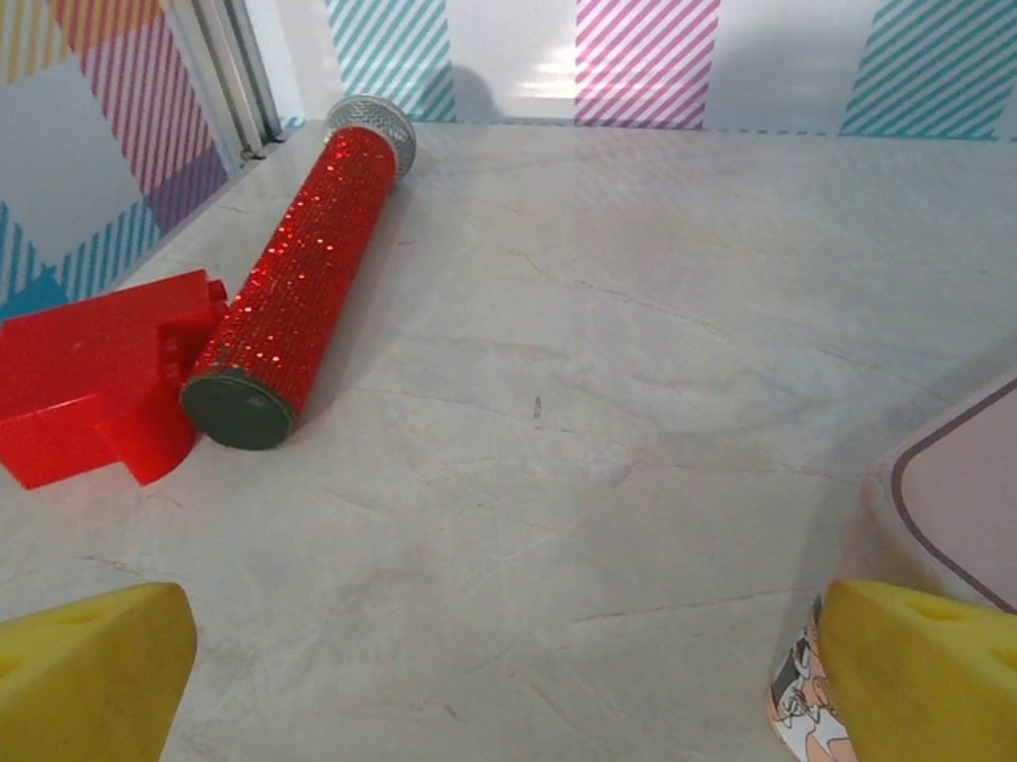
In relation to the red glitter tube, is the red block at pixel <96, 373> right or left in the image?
Left
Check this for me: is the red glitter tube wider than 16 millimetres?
Yes
